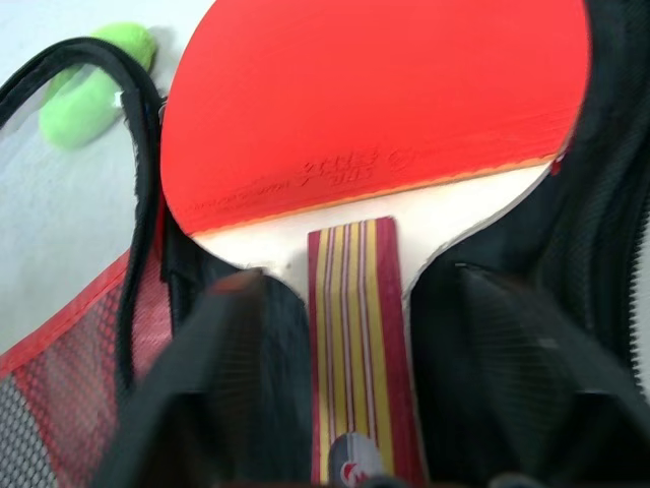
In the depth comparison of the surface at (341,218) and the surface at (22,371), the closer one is the surface at (341,218).
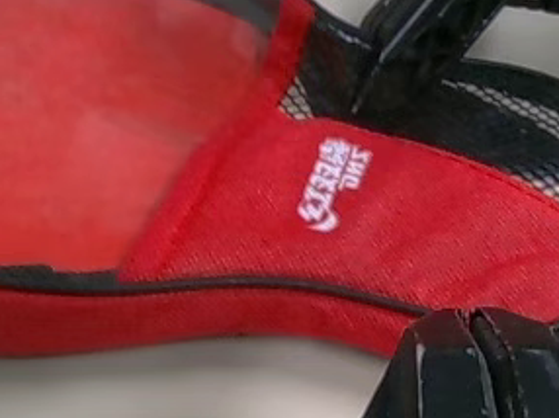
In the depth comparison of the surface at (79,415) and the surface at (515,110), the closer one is the surface at (79,415).
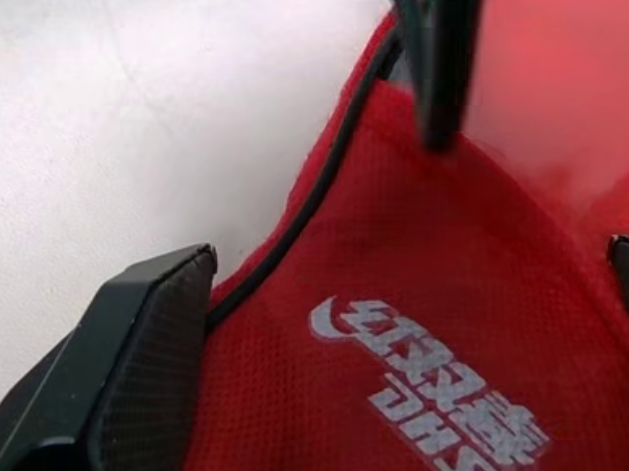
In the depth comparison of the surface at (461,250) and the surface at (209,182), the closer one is the surface at (461,250).
